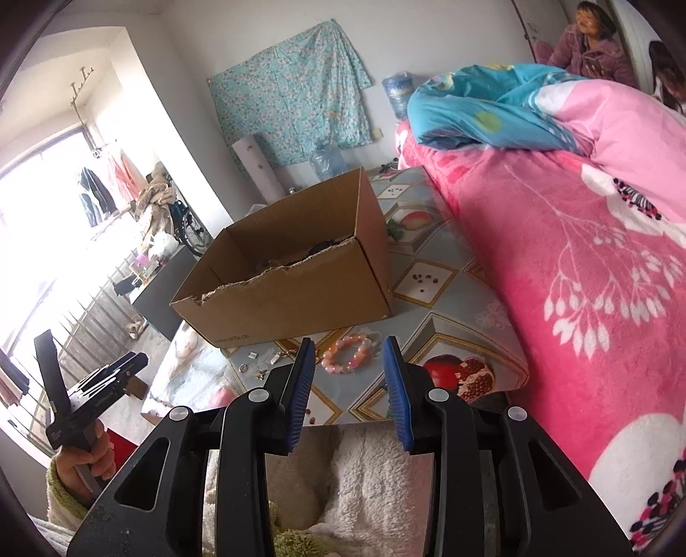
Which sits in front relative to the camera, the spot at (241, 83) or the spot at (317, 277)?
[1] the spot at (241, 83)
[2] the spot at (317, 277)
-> [2] the spot at (317, 277)
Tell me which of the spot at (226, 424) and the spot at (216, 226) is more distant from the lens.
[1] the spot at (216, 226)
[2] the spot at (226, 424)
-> [1] the spot at (216, 226)
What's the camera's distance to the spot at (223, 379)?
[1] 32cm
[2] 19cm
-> [1] 32cm
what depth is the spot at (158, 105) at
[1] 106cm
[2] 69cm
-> [1] 106cm
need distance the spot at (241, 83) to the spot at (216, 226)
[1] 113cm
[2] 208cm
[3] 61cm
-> [1] 113cm
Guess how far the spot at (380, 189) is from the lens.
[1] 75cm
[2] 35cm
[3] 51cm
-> [3] 51cm
